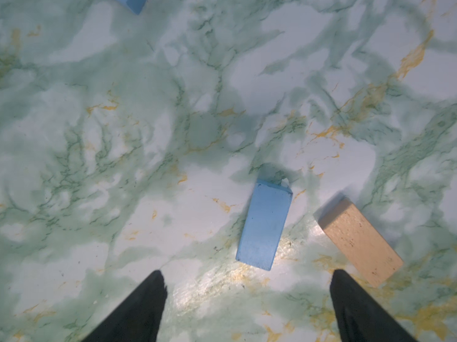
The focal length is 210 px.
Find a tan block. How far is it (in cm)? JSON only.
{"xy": [345, 225], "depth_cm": 15.3}
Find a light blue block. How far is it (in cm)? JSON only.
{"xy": [271, 197], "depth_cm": 15.3}
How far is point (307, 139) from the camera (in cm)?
16.2
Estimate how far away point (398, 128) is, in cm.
16.0
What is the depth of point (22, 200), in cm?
17.6
